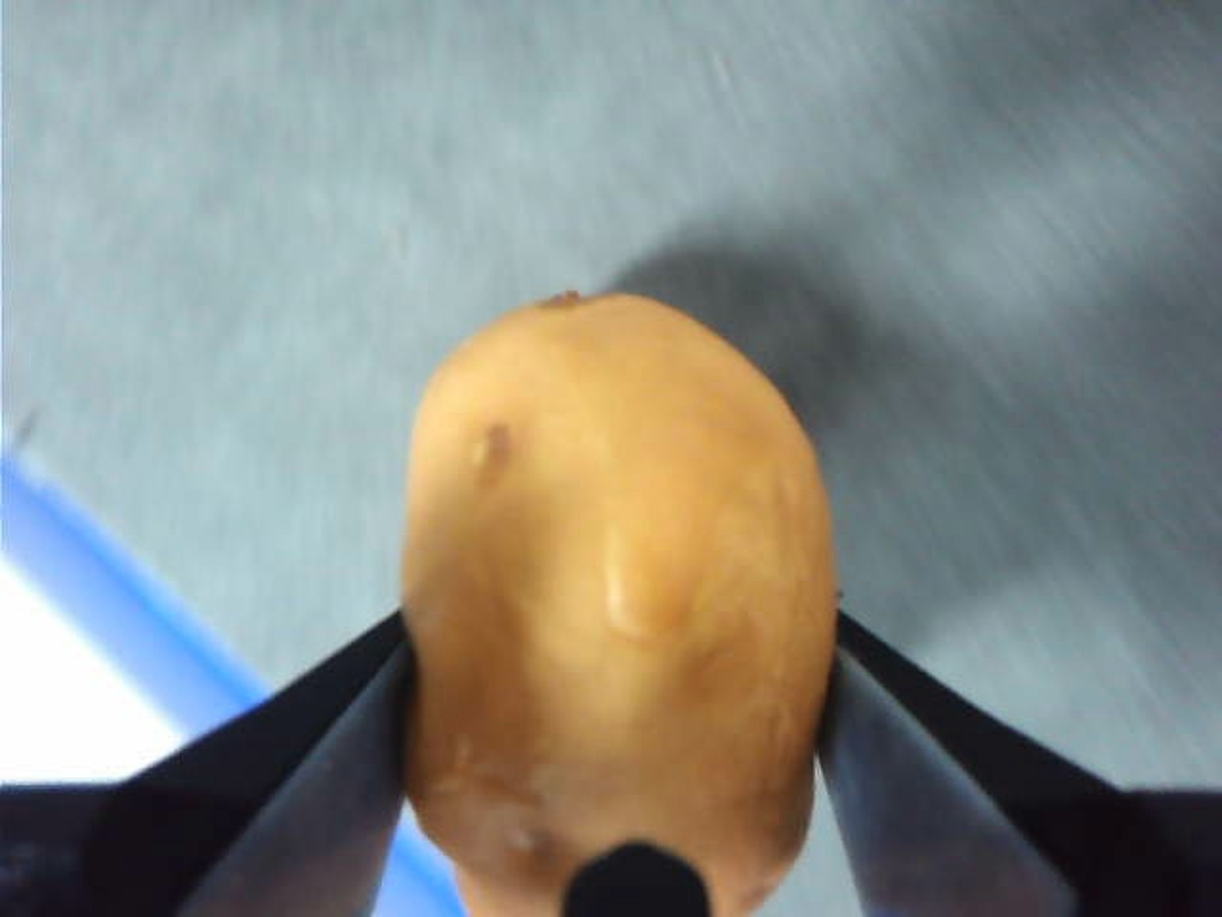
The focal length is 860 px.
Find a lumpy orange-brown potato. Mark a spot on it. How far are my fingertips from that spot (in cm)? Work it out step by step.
Where the fingertips would meet: pixel (625, 621), depth ≈ 13.4 cm
Lumpy orange-brown potato: pixel (621, 572), depth ≈ 8.7 cm
Forward = object depth - fingertip depth = 8.7 - 13.4 = -4.7 cm
Right of the fingertips ≈ 0.0 cm
Down from the fingertips ≈ -1.4 cm
Straight-line distance = sqrt(forward^2 + right^2 + down^2) = sqrt((-4.7)^2 + 0.0^2 + (-1.4)^2) = 4.9 cm
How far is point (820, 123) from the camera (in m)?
0.133
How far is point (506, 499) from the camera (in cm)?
9.4
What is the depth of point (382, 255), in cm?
15.2
